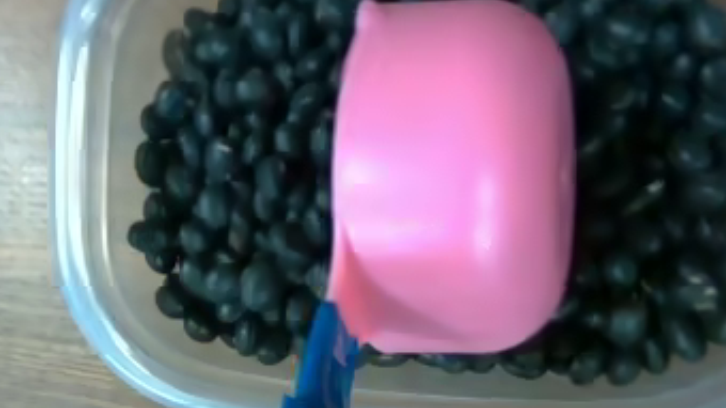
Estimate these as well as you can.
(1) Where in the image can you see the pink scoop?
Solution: 460,178
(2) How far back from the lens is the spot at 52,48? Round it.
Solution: 9 in
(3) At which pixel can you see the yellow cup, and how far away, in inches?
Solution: I can't answer that: there isn't a yellow cup in the photo.
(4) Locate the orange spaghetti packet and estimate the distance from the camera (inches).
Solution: I can't tell, because I don't see any orange spaghetti packet.
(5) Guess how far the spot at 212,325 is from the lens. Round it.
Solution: 6 in
